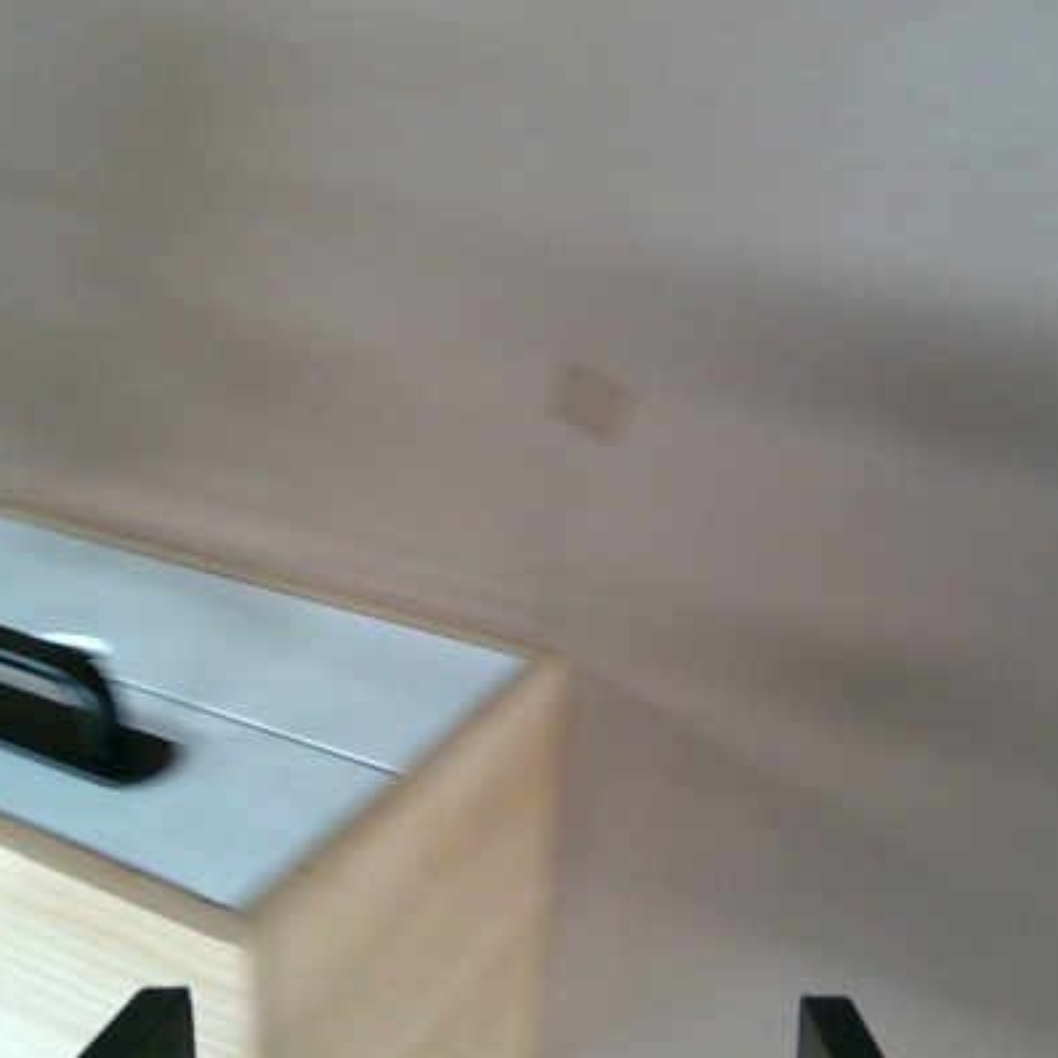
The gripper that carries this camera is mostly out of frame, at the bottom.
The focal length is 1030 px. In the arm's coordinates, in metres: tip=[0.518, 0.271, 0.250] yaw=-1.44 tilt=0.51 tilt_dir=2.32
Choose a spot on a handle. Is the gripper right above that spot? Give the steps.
Handle: at (83, 692)
Where the gripper would land: (825, 554)
Gap right in the picture ≈ -0.218 m
Gap up in the picture ≈ -0.032 m
Picture right, in the arm's axes = (cos(yaw), sin(yaw)) = (cos(-1.44), sin(-1.44)) = (0.130, -0.991)
Picture up, in the arm's axes = (-sin(yaw), cos(yaw)) = (0.991, 0.130)
Move = gap right × picture right + gap up × picture up = -0.218 × (0.130, -0.991) + (-0.032) × (0.991, 0.130) = (-0.060, 0.212) m
New position = tip + move = (0.518, 0.271) + (-0.060, 0.212) = (0.458, 0.483) m
Length of the move = √((-0.060)² + 0.212²) = 0.220 m
Lined up (within 0.02 m)? 0.220 ≥ 0.02, so no
